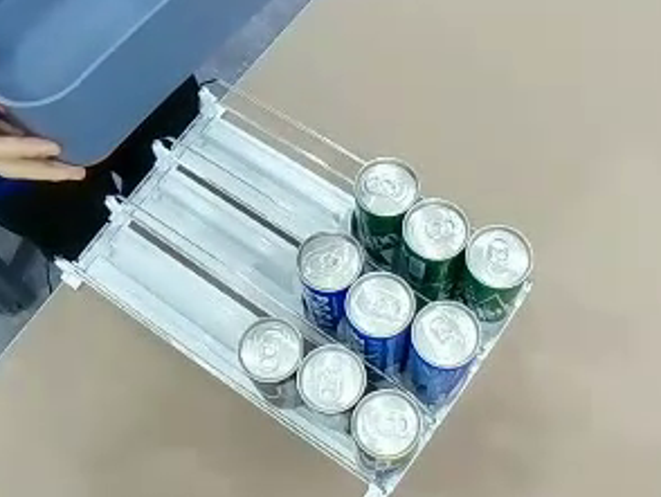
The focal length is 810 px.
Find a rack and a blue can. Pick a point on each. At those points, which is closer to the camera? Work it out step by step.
Rack: pixel (192, 257), depth ≈ 78.0 cm
Blue can: pixel (376, 302), depth ≈ 59.2 cm
Depths: 59.2 < 78.0
Closer to the camera: blue can
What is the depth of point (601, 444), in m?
0.664
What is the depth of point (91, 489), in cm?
73.1
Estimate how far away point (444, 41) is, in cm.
81.4
